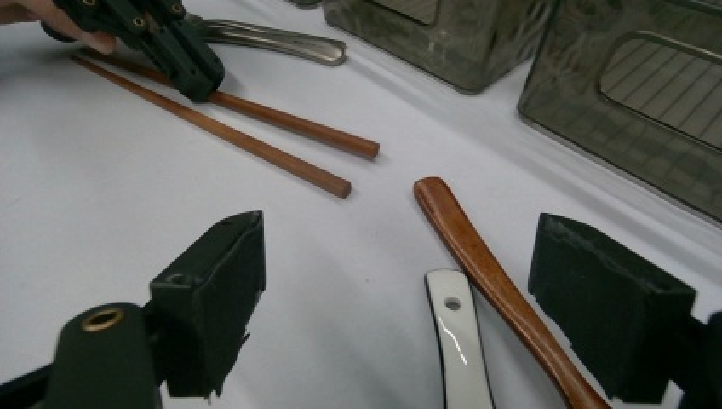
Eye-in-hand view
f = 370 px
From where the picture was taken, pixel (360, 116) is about 21.9 cm away.
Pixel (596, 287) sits 7.6 cm from the camera.
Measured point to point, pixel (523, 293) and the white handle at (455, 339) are 4.0 cm apart.
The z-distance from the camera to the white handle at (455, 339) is 12.4 cm.
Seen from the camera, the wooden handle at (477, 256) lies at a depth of 15.0 cm.
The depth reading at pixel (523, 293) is 14.5 cm.
